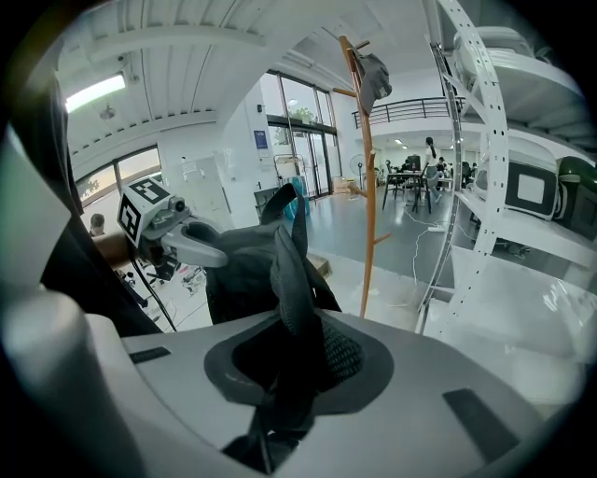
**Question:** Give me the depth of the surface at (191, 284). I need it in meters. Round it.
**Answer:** Approximately 1.9 m.

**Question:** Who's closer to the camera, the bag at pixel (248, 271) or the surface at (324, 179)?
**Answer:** The bag at pixel (248, 271).

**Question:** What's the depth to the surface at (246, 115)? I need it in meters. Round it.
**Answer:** Approximately 2.5 m.

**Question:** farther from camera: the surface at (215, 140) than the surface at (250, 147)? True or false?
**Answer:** False.

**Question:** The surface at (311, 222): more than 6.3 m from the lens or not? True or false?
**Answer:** False.

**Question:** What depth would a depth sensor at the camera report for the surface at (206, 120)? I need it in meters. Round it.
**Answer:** Approximately 1.9 m.

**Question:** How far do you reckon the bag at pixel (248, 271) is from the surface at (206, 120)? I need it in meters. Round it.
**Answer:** Approximately 3.4 m.

